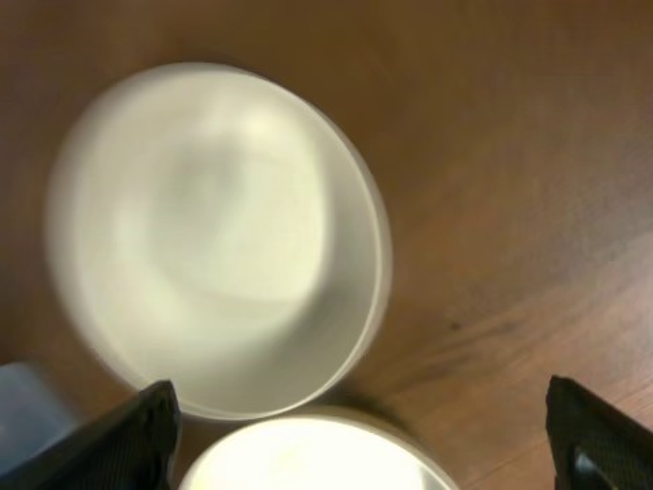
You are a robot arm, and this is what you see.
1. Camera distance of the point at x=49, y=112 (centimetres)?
about 31 centimetres
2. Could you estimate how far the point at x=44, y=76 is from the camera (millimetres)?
about 306 millimetres
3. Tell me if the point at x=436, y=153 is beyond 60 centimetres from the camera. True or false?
false
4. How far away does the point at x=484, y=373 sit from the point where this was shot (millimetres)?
about 269 millimetres
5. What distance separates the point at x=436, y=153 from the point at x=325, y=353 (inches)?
about 6 inches
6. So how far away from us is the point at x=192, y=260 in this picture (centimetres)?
about 30 centimetres
